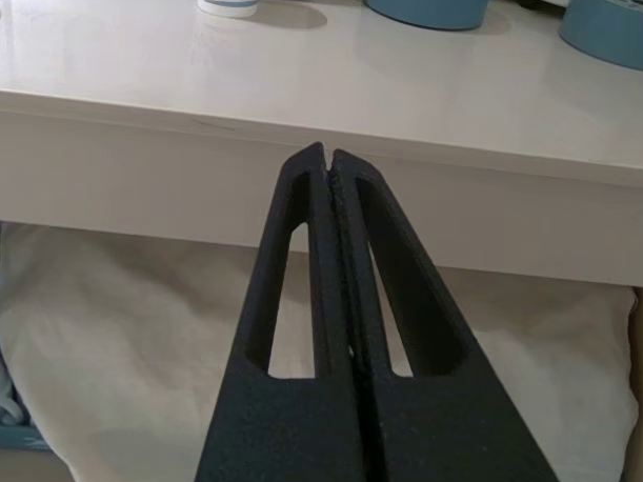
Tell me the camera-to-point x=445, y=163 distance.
Approximately 46.2 cm
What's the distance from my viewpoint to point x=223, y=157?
Approximately 44.8 cm
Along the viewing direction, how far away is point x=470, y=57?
Approximately 58.9 cm
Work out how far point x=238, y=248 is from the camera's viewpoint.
Approximately 75.2 cm
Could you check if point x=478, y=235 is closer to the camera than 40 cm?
No
